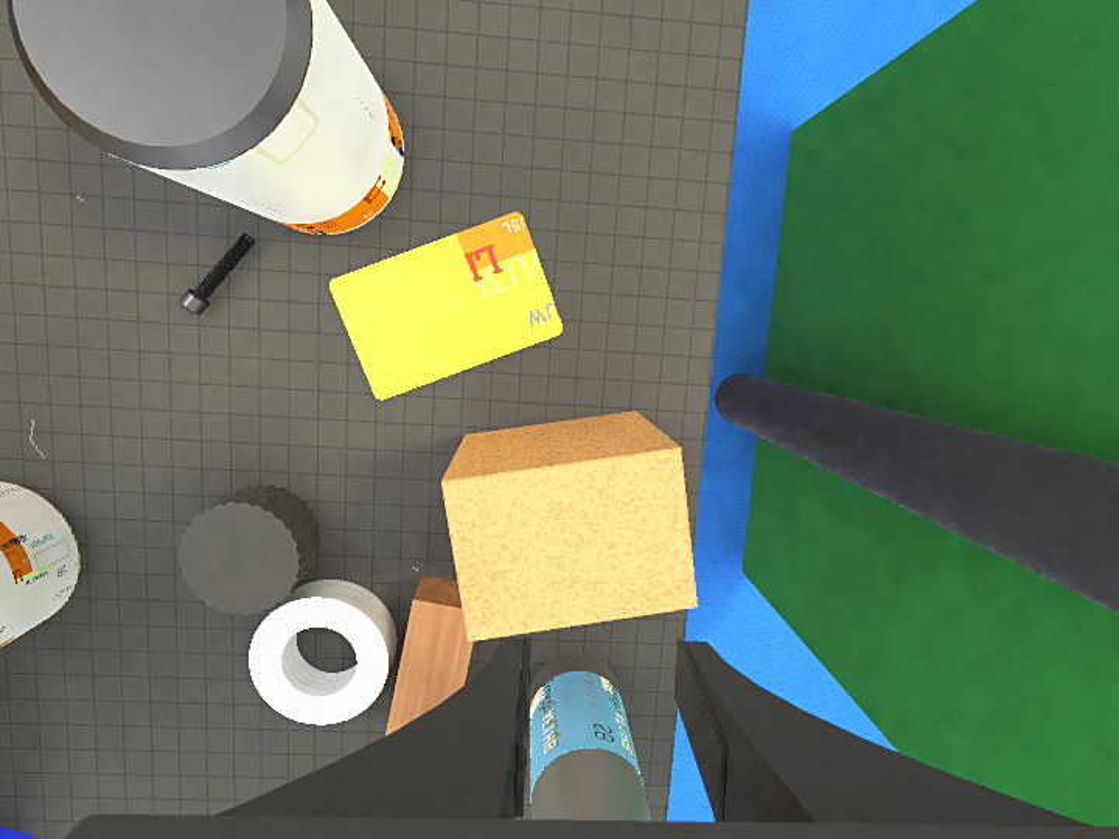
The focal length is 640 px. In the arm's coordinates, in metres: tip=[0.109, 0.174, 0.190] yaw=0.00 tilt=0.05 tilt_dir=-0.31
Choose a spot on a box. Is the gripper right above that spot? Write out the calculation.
Box: pixel (568, 525)
Going straight down, the gripper lands at: (567, 509)
Gap right in the image ~ 0.000 m
Gap up in the image ~ -0.006 m
Image right, in the arm's axes = (cos(yaw), sin(yaw)) = (cos(0.00), sin(0.00)) = (1.000, 0.000)
Image up, in the arm's axes = (-sin(yaw), cos(yaw)) = (0.000, 1.000)
Move = gap right * image right + gap up * image up = 0.000 * (1.000, 0.000) + (-0.006) * (0.000, 1.000) = (0.000, -0.006) m
New position = tip + move = (0.109, 0.174) + (0.000, -0.006) = (0.109, 0.168) m
Length of the move = sqrt(0.000**2 + (-0.006)**2) = 0.006 m
Lined up (within 0.02 m)? 0.006 < 0.02, so yes
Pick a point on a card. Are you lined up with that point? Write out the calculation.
Card: pixel (446, 306)
Going straight down, the gripper lands at: (567, 509)
Gap right in the image ~ -0.047 m
Gap up in the image ~ 0.063 m
Image right, in the arm's axes = (cos(yaw), sin(yaw)) = (cos(0.00), sin(0.00)) = (1.000, 0.000)
Image up, in the arm's axes = (-sin(yaw), cos(yaw)) = (0.000, 1.000)
Move = gap right * image right + gap up * image up = -0.047 * (1.000, 0.000) + 0.063 * (0.000, 1.000) = (-0.047, 0.063) m
New position = tip + move = (0.109, 0.174) + (-0.047, 0.063) = (0.062, 0.237) m
Length of the move = sqrt((-0.047)**2 + 0.063**2) = 0.079 m
Lined up (within 0.02 m)? 0.079 >= 0.02, so no
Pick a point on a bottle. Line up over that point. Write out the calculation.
Bottle: pixel (582, 745)
Going straight down, the gripper lands at: (567, 509)
Gap right in the image ~ 0.009 m
Gap up in the image ~ -0.095 m
Image right, in the arm's axes = (cos(yaw), sin(yaw)) = (cos(0.00), sin(0.00)) = (1.000, 0.000)
Image up, in the arm's axes = (-sin(yaw), cos(yaw)) = (0.000, 1.000)
Move = gap right * image right + gap up * image up = 0.009 * (1.000, 0.000) + (-0.095) * (0.000, 1.000) = (0.009, -0.095) m
New position = tip + move = (0.109, 0.174) + (0.009, -0.095) = (0.118, 0.079) m
Length of the move = sqrt(0.009**2 + (-0.095)**2) = 0.095 m
Already lined up (within 0.02 m)? 0.095 >= 0.02, so no
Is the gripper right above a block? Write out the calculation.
Block: pixel (431, 651)
Going straight down, the gripper lands at: (567, 509)
Gap right in the image ~ -0.051 m
Gap up in the image ~ -0.080 m
Image right, in the arm's axes = (cos(yaw), sin(yaw)) = (cos(0.00), sin(0.00)) = (1.000, 0.000)
Image up, in the arm's axes = (-sin(yaw), cos(yaw)) = (0.000, 1.000)
Move = gap right * image right + gap up * image up = -0.051 * (1.000, 0.000) + (-0.080) * (0.000, 1.000) = (-0.051, -0.080) m
New position = tip + move = (0.109, 0.174) + (-0.051, -0.080) = (0.058, 0.094) m
Length of the move = sqrt((-0.051)**2 + (-0.080)**2) = 0.095 m
Lined up (within 0.02 m)? 0.095 >= 0.02, so no
